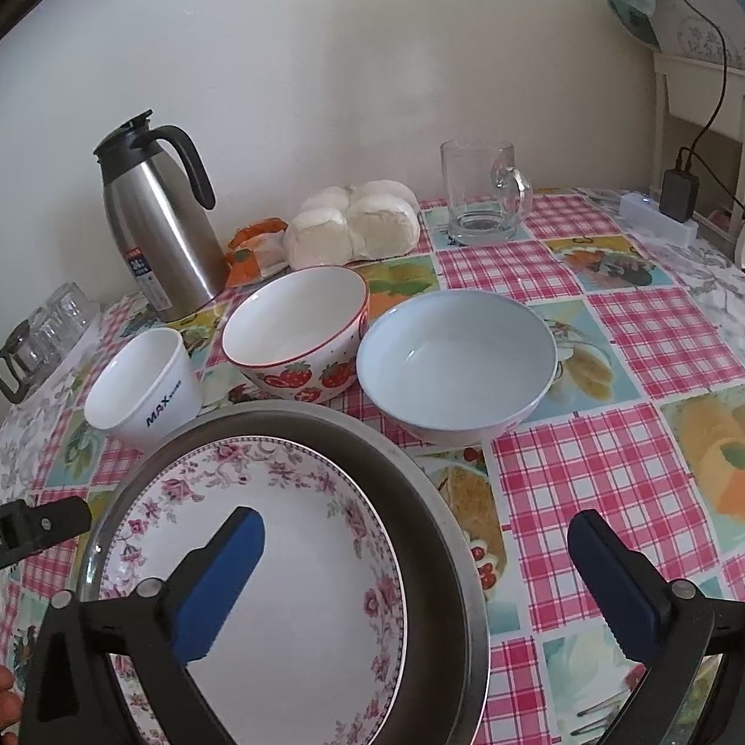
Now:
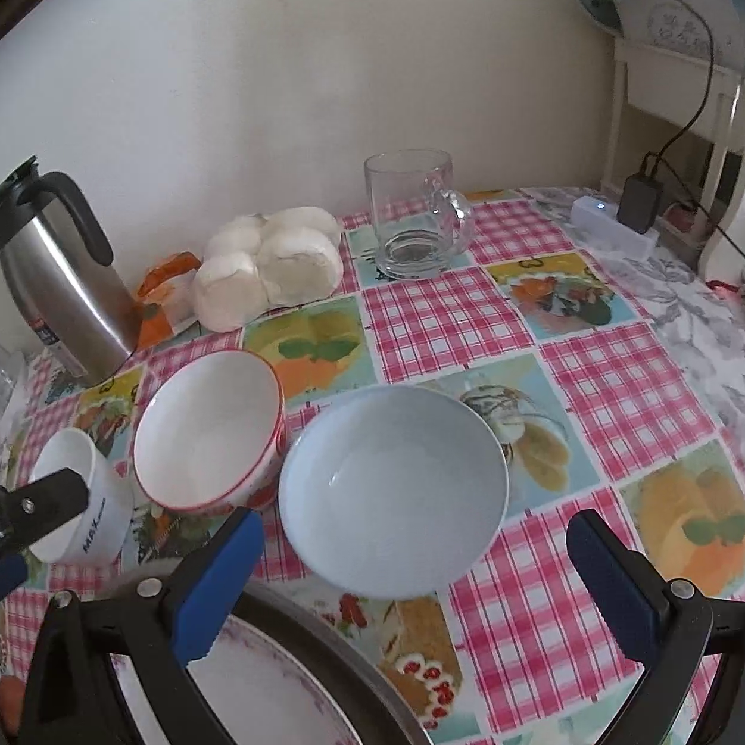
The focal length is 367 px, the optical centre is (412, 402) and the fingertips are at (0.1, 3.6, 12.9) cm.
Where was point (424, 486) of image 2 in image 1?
[485, 372]
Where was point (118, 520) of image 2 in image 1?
[190, 404]
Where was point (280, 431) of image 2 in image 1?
[363, 316]
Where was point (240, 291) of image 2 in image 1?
[330, 240]
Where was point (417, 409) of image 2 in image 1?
[485, 309]
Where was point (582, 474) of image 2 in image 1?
[625, 390]
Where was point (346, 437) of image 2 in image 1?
[422, 327]
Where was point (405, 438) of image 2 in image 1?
[474, 331]
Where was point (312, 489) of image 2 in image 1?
[388, 362]
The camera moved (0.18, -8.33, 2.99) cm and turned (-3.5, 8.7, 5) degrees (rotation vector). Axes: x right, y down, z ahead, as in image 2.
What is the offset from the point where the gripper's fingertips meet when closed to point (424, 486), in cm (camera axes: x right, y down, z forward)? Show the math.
In image 1: (485, 372)
Lens distortion: small
Corrected for the turn = (485, 372) rotated by (3.5, -8.7, -5) degrees = (425, 346)
Parallax in y = 346 - 486 = -140 px
Pixels from centre = 346 - 402 = -56 px
Depth = (focal length × move down - pixels from centre × move ahead) / parallax = (367 × (-8.33) - (-56) × 2.99) / (-140) = (-3057.11 - (-167.44)) / (-140) = -2889.67 / (-140) = 20.6 cm
Right of the camera = (x - centre x) × depth / focal length = (424 - 412) × 20.6 / 367 = 0.7 cm
Down from the camera = (y - centre y) × depth / focal length = (486 - 402) × 20.6 / 367 = 4.7 cm
From the fingertips = (right, down, depth) - fingertips = (0.7, 4.7, 20.6) - (0.1, 3.6, 12.9) = (0.6, 1.1, 7.7) cm
Would the fingertips close on that exact spot? no
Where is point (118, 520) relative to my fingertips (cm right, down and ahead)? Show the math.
In image 1: (190, 404)
Lens distortion: too large to triangulate
Estimated depth ≈ 20.6 cm
Right of the camera ≈ -22.9 cm
Down from the camera ≈ 9.2 cm
From the fingertips = (right, down, depth) - fingertips = (-22.9, 9.2, 20.6) - (0.1, 3.6, 12.9) = (-23.0, 5.6, 7.7) cm
Would the fingertips close on that exact spot? no
